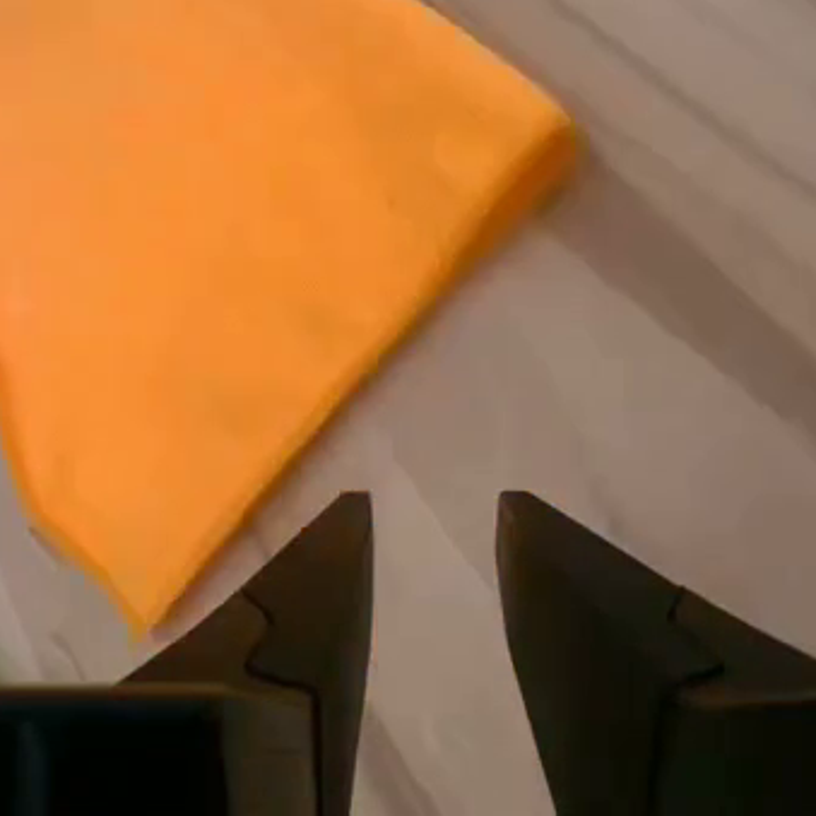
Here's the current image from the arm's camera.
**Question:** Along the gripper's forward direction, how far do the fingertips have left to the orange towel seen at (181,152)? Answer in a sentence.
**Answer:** Along the tool axis, the orange towel seen at (181,152) sits beyond the tool tip by 17.9 cm.

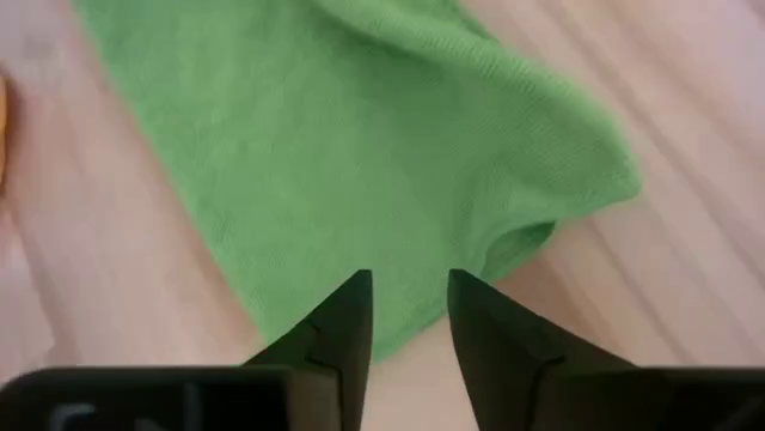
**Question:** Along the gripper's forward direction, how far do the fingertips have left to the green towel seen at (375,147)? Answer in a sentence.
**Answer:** Along the tool axis, the green towel seen at (375,147) sits beyond the tool tip by 9.2 cm.

